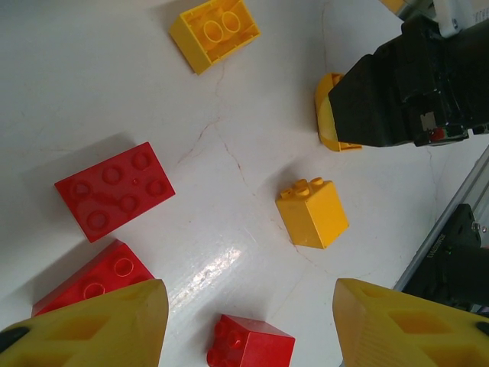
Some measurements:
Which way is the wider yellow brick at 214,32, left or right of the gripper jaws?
left
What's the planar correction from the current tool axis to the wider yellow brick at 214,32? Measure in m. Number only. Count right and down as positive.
(-0.021, -0.076)
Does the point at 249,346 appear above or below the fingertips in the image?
below
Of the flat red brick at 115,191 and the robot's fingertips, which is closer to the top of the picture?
the flat red brick at 115,191
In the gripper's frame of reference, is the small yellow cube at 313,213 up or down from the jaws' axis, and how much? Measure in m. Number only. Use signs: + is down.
0.034
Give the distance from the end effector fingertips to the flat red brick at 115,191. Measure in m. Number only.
0.088
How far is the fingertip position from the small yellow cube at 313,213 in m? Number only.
0.119
